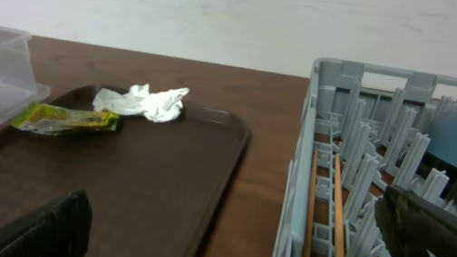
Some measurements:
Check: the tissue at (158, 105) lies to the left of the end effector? Yes.
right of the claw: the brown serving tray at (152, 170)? No.
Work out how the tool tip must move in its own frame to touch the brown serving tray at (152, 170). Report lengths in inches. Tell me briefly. Go 3.6 inches left, 5.6 inches down and 8.3 inches forward.
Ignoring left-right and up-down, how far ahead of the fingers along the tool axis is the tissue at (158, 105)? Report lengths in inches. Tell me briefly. The tissue at (158, 105): 12.5 inches.
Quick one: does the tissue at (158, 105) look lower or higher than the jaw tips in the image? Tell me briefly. In the image, the tissue at (158, 105) appears higher than the jaw tips.
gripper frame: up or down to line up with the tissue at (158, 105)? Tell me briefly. Go down.
